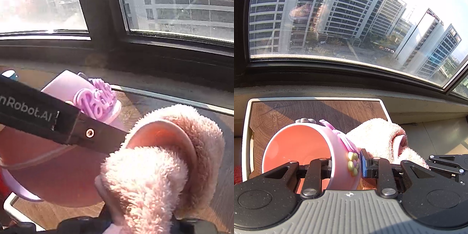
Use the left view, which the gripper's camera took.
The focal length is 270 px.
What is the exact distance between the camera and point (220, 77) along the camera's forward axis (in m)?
0.451

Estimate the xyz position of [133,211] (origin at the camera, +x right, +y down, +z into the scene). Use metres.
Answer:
(0.006, 0.033, 0.092)

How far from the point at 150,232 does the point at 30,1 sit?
0.698 metres

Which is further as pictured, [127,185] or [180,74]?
[180,74]

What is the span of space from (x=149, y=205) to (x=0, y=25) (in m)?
0.846

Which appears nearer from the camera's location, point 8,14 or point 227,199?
point 227,199

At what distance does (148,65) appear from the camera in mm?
535

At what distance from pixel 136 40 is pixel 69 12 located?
194 millimetres

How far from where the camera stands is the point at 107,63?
592 millimetres

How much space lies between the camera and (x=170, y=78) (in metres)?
0.509

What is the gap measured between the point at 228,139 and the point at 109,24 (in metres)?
0.340

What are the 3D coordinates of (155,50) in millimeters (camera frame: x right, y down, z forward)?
(71, -128, 509)

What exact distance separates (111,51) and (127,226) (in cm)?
50.7

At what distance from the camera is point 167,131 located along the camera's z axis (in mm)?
111

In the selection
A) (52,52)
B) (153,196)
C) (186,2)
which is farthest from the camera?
(52,52)

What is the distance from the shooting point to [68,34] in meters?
0.623

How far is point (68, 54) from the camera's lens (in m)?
0.639

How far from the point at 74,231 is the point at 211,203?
0.213 m

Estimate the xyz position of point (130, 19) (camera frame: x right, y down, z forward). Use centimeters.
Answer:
(2.5, -20.3, 53.7)

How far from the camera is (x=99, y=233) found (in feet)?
0.310

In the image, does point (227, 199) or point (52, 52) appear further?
point (52, 52)

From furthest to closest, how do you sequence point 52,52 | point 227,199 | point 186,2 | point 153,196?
point 52,52 → point 186,2 → point 227,199 → point 153,196

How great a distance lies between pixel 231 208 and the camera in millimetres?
249
